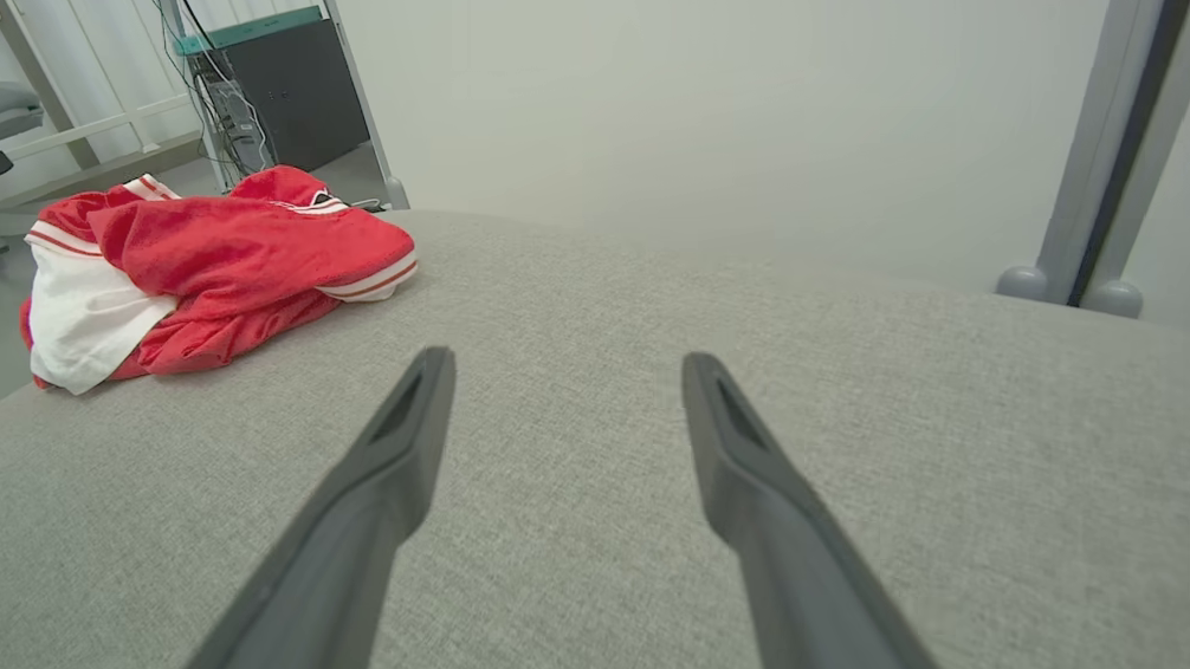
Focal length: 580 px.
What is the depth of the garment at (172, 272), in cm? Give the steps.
Physical span ≈ 23.9 cm
Edges: (28, 300), (400, 229)
Span in the image = √((400 - 28)² + (300 - 229)²) = 379 px
Distance = focal length × physical span / span in the image = 580 × 23.9 / 379 = 36.6 cm
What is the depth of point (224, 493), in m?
0.261
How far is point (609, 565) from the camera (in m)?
0.198
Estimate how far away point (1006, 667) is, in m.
0.152
